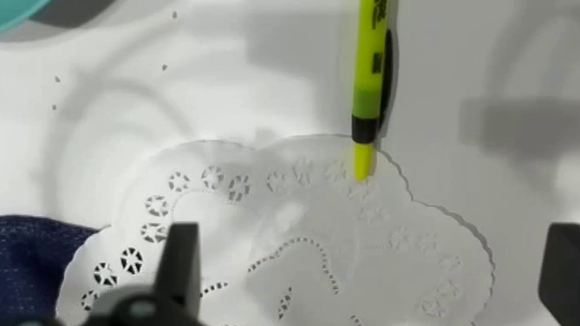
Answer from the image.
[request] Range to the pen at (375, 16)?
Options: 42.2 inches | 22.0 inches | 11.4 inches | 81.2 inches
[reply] 11.4 inches
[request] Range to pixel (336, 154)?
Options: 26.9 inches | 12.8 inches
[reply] 12.8 inches
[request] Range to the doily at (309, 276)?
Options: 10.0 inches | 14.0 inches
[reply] 14.0 inches
